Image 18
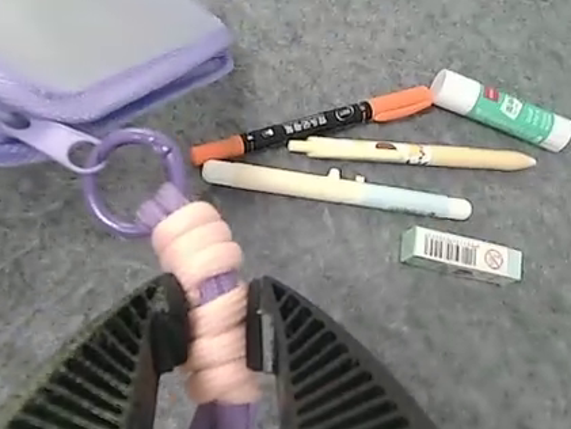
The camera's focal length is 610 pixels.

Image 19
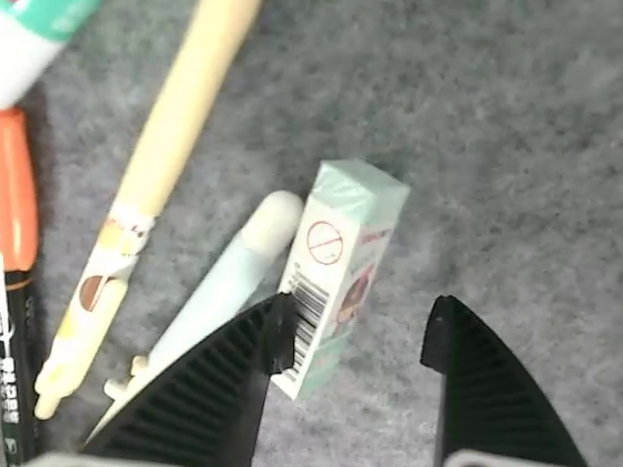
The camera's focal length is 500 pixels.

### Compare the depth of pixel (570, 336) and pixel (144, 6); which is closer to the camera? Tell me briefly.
Closer: pixel (144, 6)

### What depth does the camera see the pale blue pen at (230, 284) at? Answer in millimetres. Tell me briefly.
It's roughly 127 millimeters from the lens.

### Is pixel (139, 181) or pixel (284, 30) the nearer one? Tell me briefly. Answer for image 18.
The closer one is pixel (139, 181).

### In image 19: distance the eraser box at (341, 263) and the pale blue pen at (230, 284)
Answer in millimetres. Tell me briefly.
I'd say 33 millimeters.

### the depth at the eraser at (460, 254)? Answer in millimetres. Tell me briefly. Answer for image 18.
The depth is 306 millimeters.

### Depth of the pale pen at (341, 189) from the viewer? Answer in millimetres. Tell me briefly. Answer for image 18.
It's 305 millimeters away.

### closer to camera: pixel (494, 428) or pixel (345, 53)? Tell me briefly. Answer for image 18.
Should be pixel (494, 428).

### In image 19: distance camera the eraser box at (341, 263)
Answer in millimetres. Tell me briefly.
About 108 millimeters.

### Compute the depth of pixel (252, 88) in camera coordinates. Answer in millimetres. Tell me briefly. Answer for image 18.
Looks like 320 millimeters.

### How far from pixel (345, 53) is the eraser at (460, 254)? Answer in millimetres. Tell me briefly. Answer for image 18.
That's roughly 129 millimeters.

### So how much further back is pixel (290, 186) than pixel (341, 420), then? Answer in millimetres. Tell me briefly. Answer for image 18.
by 209 millimeters

